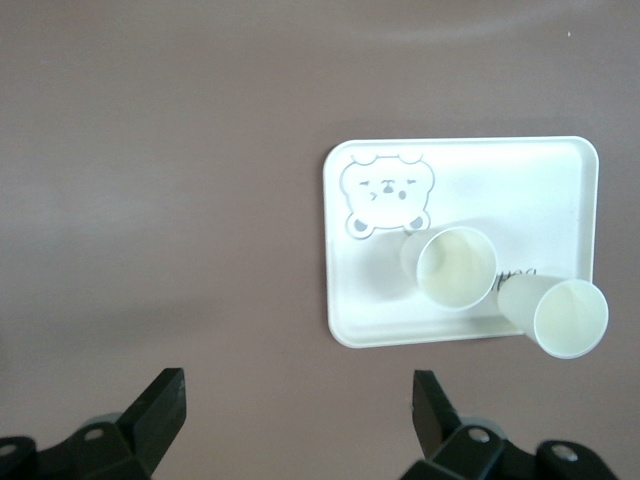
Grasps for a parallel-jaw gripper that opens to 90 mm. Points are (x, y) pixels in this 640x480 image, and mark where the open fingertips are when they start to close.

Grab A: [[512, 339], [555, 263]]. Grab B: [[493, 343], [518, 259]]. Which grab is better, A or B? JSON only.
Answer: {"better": "A", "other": "slips"}

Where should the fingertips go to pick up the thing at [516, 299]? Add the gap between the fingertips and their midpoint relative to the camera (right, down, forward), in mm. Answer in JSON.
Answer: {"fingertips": [[532, 350], [570, 270]], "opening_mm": 90, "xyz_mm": [233, 68, 393]}

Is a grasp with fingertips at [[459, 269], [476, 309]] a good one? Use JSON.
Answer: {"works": true}

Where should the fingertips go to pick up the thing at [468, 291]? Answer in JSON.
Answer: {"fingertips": [[407, 297], [430, 268]]}

